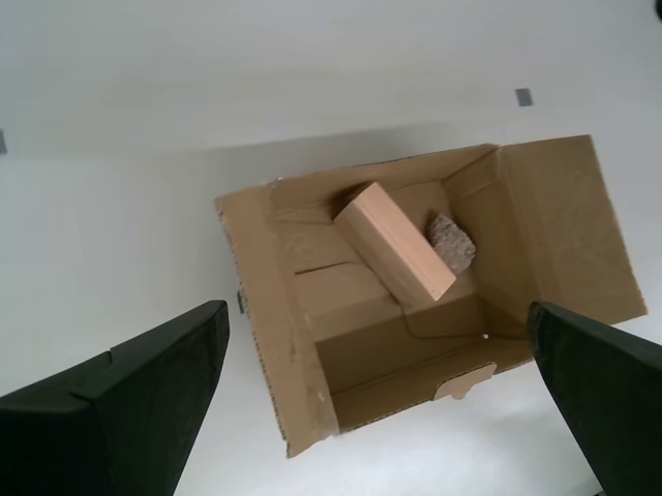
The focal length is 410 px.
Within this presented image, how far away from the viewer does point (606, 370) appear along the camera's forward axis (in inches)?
3.08

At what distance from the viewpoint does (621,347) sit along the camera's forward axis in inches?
2.98

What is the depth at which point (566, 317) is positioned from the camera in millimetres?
92

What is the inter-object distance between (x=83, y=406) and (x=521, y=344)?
423 mm

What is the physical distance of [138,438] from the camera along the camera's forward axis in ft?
0.223

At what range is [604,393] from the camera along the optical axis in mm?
79

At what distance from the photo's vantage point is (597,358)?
0.264 feet

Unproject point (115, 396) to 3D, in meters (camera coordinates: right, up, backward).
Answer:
(-0.034, -0.022, -0.062)

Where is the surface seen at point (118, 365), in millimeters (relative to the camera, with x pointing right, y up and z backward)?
(-38, -19, -69)

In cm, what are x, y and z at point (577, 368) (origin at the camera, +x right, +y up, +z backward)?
(5.1, -2.5, -8.6)

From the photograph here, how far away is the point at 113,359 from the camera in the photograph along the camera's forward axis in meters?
0.071

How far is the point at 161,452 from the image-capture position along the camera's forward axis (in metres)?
0.075

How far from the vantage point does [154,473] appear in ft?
0.240

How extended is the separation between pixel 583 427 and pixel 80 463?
0.304ft
